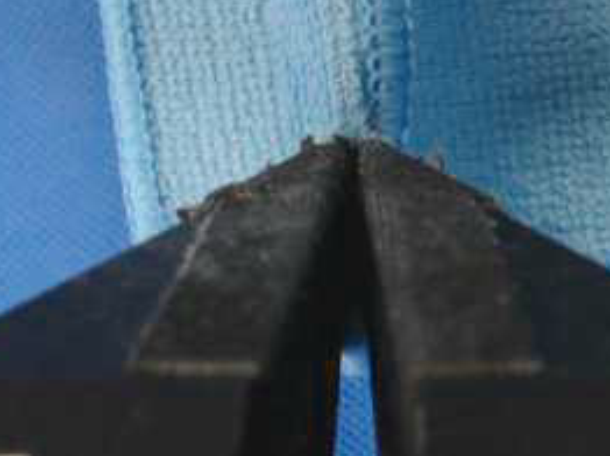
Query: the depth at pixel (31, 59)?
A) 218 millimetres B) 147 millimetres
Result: A)
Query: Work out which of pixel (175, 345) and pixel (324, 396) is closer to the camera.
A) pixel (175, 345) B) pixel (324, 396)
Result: A)
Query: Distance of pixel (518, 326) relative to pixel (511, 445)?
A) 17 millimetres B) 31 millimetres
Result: A)
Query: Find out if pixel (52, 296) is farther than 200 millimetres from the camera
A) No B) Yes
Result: A)
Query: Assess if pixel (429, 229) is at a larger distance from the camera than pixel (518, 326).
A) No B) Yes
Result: B)
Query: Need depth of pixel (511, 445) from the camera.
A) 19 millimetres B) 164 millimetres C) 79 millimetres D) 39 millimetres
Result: C)
